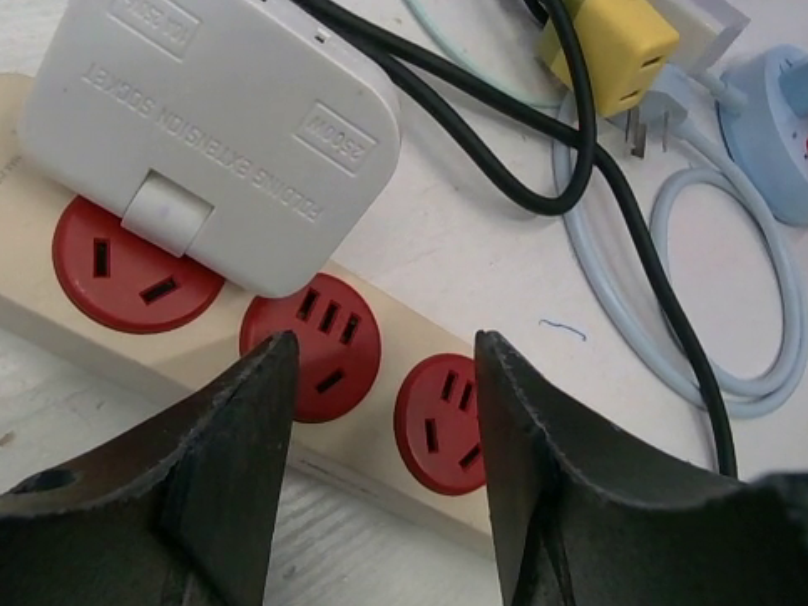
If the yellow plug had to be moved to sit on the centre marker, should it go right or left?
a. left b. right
a. left

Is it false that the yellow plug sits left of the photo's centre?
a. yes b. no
a. yes

